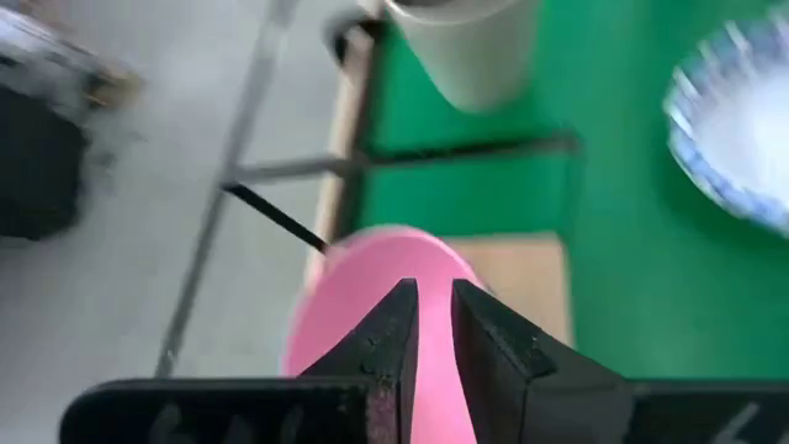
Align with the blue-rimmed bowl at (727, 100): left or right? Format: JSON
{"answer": "right"}
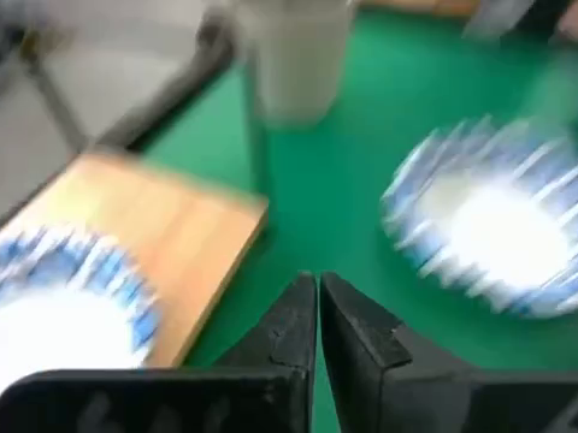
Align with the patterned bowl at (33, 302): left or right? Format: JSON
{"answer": "left"}
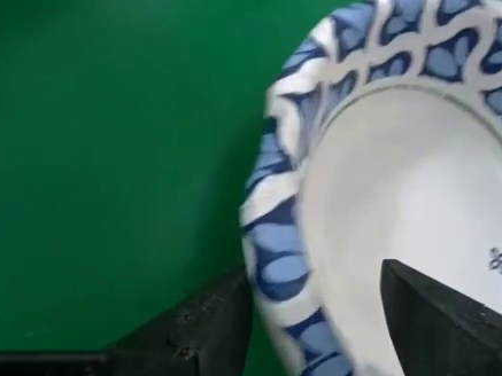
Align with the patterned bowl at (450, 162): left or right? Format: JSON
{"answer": "right"}
